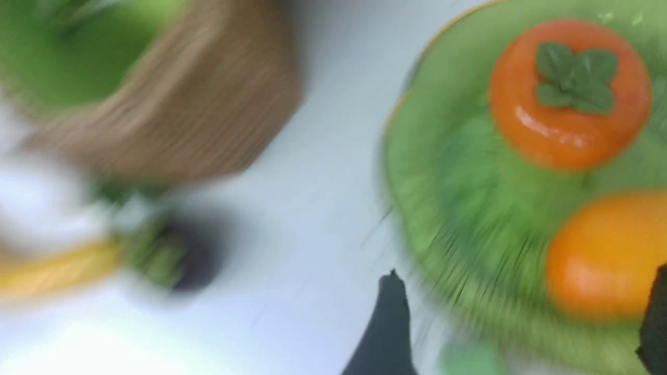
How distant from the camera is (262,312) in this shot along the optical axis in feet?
1.106

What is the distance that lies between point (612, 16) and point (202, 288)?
32.1 cm

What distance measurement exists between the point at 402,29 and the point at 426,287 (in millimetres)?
183

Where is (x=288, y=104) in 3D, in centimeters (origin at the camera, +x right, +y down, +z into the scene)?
(-4.1, -6.8, 35.2)

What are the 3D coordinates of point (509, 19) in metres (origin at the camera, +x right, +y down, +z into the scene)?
(0.100, -0.107, 0.286)

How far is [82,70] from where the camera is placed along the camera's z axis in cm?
40.0

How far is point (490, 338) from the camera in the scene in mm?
275

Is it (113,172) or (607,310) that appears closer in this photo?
(607,310)

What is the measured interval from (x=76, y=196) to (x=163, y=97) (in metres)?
0.204

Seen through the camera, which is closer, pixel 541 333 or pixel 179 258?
pixel 541 333

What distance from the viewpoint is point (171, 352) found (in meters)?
0.354

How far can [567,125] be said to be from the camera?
242 mm

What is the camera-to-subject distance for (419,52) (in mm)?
335

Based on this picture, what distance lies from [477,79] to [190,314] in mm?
264

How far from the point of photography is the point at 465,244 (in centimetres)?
30.0

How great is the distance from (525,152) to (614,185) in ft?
0.213

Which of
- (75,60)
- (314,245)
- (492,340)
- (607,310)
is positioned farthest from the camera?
(75,60)

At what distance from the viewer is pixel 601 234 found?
23.1cm

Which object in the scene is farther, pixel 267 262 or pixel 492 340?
pixel 267 262

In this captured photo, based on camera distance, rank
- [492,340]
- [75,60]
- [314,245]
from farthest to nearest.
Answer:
[75,60] > [314,245] > [492,340]

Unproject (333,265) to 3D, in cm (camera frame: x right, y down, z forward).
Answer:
(-0.7, 4.8, 32.7)

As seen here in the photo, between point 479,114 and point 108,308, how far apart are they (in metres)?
0.318

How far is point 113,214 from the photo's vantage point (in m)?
0.392
